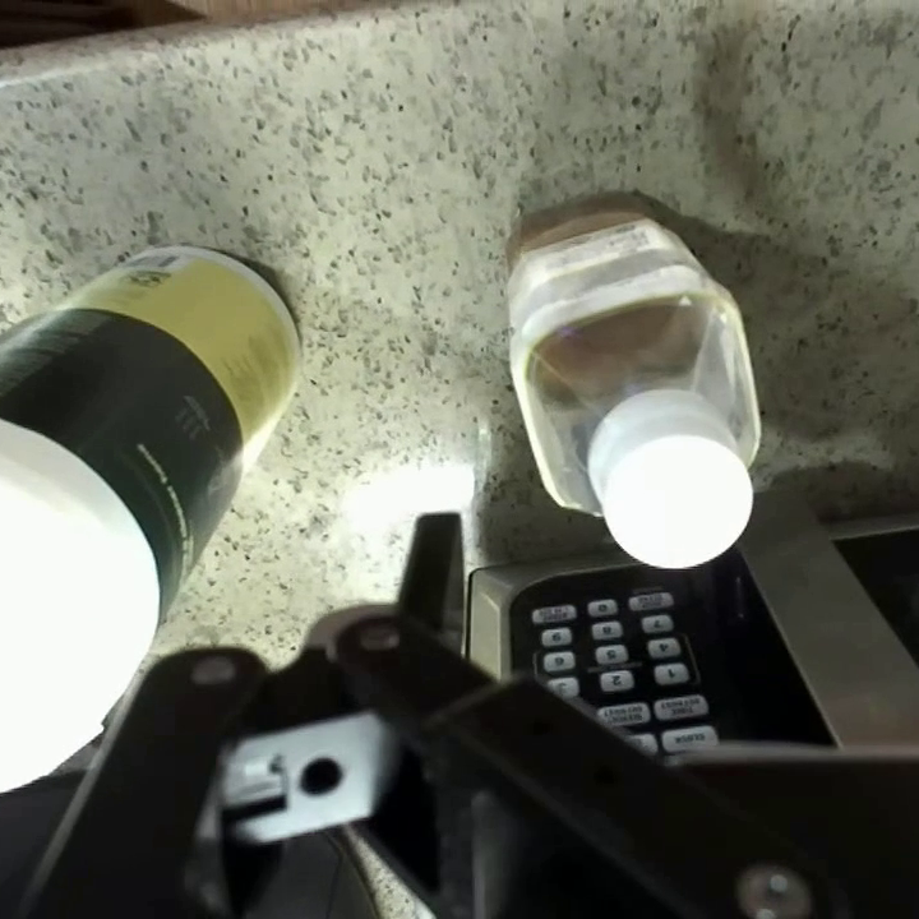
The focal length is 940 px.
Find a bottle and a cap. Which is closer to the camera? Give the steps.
Bottle: pixel (629, 365), depth ≈ 21.6 cm
Cap: pixel (670, 476), depth ≈ 19.1 cm
Comparison: 19.1 < 21.6
Closer: cap
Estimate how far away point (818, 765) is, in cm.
9.6
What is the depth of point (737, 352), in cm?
22.9
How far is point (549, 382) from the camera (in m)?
0.224
